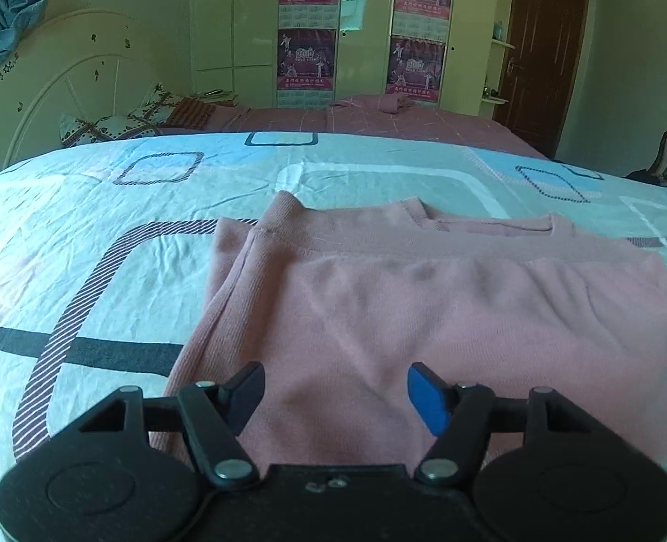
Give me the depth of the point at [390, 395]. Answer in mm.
The point at [390, 395] sits about 170 mm away.
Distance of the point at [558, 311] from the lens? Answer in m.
Roughly 0.214 m from the viewpoint.
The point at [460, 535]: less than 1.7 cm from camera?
no
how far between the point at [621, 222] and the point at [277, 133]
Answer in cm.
It's about 54.6 cm.
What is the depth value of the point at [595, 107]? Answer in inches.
About 89.9 in.
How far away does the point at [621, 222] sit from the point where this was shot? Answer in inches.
I'd say 15.1 in.
